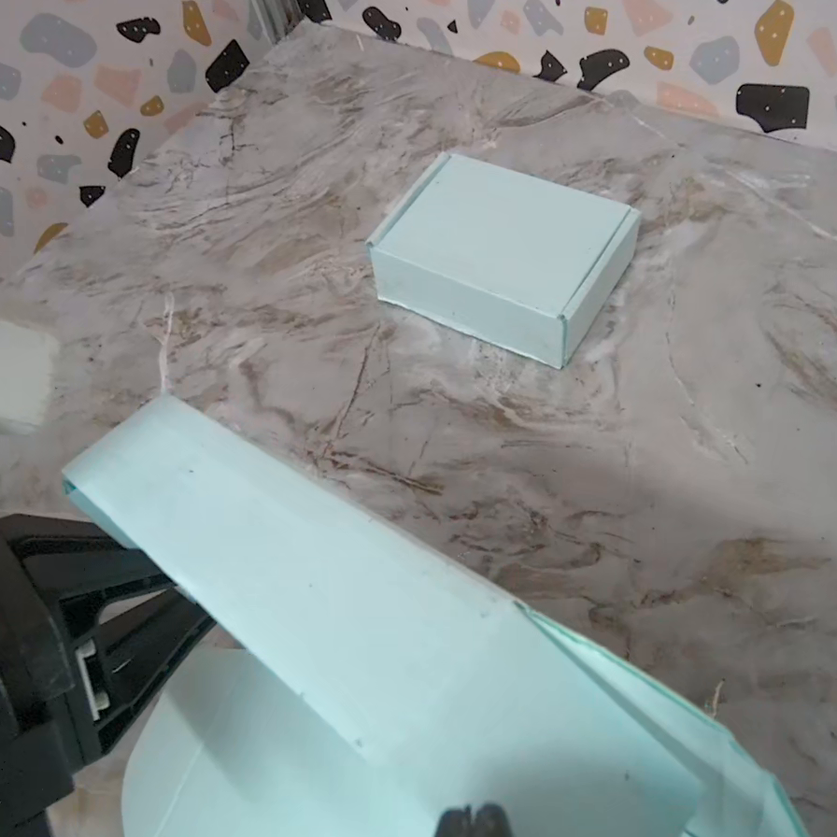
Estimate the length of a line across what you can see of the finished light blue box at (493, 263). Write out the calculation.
Real size: about 11.3 cm
Edge pixels: (467, 334), (527, 176)
Apparent size = sqrt((527 - 467)^2 + (334 - 176)^2) = 169 px
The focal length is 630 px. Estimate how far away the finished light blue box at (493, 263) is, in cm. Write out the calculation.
Distance = focal length * real size / apparent size = 630 * 11.3 / 169 = 42.1 cm
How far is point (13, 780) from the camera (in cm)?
16.2
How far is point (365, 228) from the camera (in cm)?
49.7
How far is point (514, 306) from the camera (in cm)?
38.6
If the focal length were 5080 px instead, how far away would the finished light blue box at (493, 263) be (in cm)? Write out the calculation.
Distance = focal length * real size / apparent size = 5080 * 11.3 / 169 = 339.7 cm
